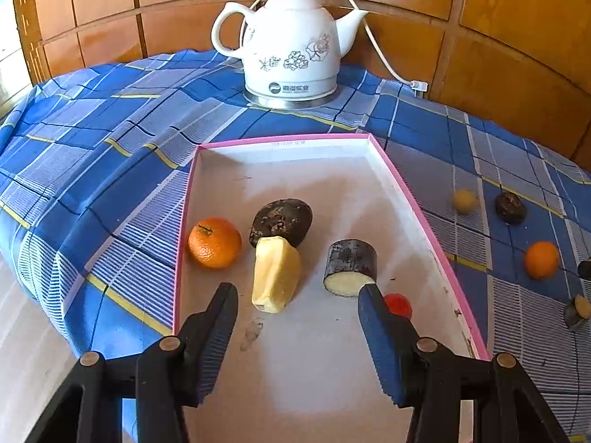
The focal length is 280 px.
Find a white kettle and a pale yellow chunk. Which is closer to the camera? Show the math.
White kettle: at (292, 48), depth ≈ 33.3 cm
Pale yellow chunk: at (277, 272), depth ≈ 17.2 cm
Compare the depths: 17.2 < 33.3
Closer: pale yellow chunk
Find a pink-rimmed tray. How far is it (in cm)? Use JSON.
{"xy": [297, 413], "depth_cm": 14.2}
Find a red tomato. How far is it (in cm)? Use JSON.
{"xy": [397, 303], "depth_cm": 17.1}
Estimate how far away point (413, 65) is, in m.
0.46
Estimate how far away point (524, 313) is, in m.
0.19
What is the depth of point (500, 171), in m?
0.34
